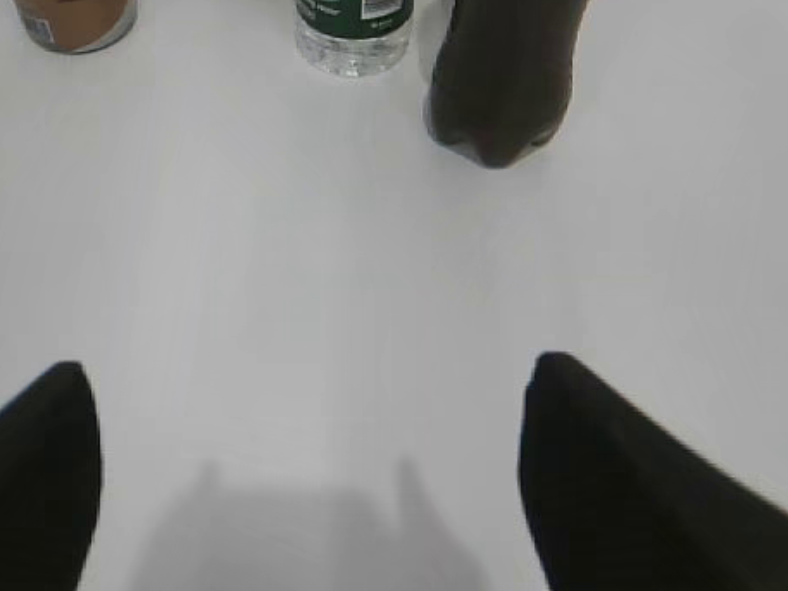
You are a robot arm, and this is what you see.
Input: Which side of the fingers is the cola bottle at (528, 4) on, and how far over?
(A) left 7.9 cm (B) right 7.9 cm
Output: B
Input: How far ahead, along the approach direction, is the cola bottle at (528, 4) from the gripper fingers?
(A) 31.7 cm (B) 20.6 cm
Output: B
